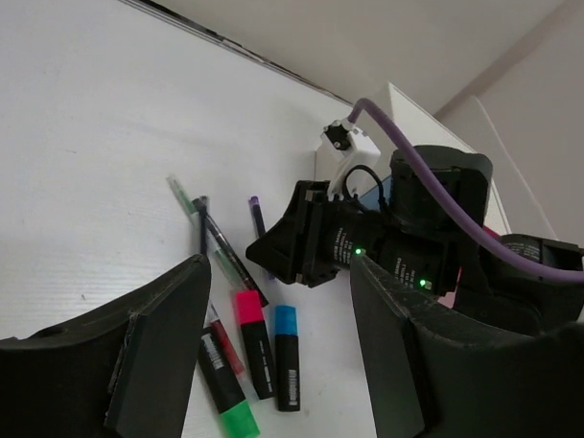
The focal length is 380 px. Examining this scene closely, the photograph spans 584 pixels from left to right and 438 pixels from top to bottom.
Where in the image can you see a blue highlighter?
(288,359)

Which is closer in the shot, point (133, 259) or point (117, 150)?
point (133, 259)

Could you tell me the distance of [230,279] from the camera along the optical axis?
39.9cm

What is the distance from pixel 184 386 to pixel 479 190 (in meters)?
0.222

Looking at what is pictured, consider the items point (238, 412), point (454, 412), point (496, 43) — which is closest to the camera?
point (454, 412)

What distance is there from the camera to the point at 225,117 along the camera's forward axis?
52.4 cm

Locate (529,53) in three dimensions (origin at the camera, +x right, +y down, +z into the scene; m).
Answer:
(0.504, -0.351, 0.785)

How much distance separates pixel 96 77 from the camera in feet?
1.388

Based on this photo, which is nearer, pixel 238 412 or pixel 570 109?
pixel 238 412

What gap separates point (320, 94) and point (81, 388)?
0.720 metres

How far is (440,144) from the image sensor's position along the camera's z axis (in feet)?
1.706

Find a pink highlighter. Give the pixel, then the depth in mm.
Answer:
[255, 345], 367 mm

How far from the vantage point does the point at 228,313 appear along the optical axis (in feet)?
1.242

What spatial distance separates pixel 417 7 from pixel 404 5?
0.028 m

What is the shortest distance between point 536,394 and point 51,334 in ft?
0.262

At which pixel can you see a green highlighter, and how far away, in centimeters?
(229, 393), 32.8 centimeters

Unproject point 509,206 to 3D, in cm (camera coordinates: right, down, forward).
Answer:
(45.5, -2.6, 77.5)

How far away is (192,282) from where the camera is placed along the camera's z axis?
0.397ft

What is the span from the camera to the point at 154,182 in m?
0.401

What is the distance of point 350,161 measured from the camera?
1.076 feet
